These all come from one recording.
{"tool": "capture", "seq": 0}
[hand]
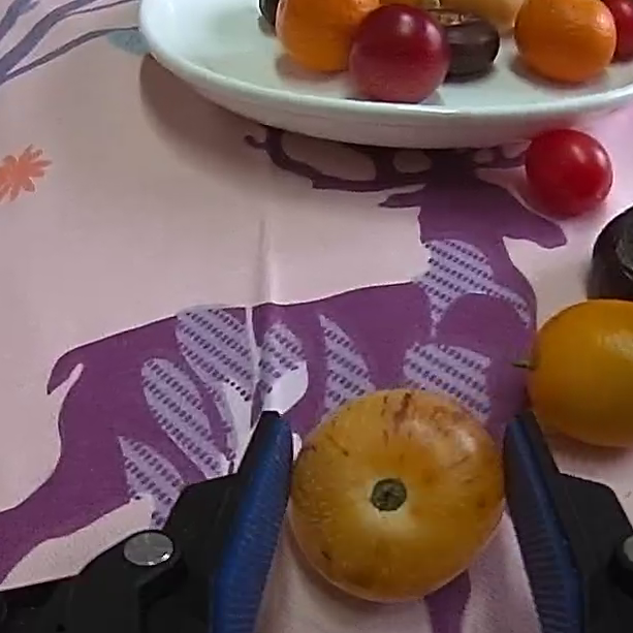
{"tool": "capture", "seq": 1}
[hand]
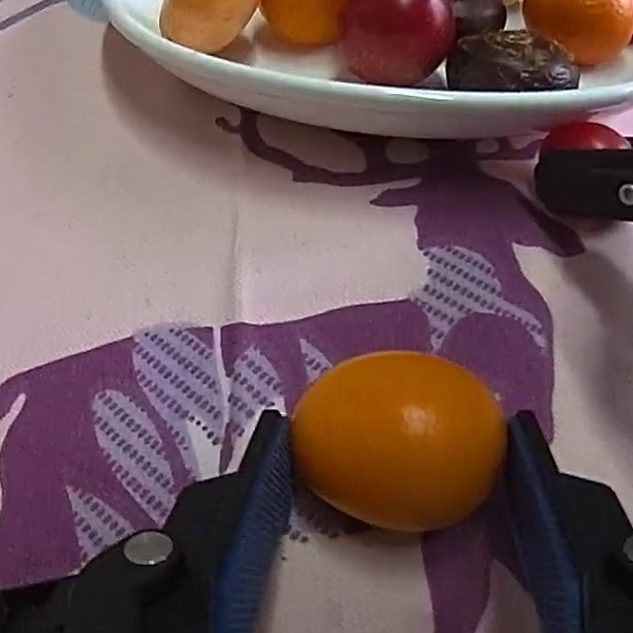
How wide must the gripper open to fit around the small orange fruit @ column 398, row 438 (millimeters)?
About 38 millimetres
